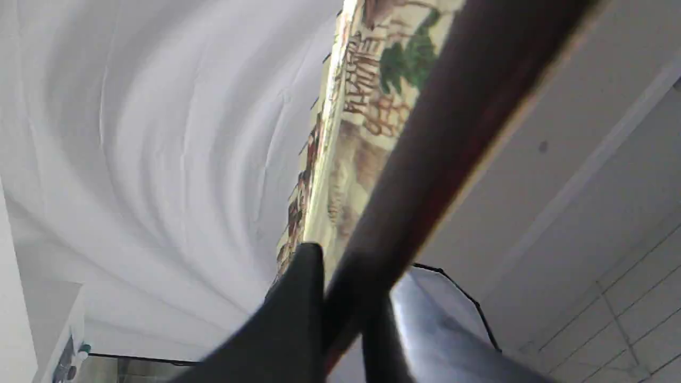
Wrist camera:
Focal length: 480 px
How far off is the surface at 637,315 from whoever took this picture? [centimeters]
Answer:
364.5 cm
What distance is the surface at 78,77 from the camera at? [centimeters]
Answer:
134.6 cm
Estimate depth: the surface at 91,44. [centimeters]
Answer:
128.7 cm
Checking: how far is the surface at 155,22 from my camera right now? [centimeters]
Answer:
126.3 cm
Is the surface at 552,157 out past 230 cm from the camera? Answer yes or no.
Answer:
yes
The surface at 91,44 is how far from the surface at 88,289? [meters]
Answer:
1.085 m
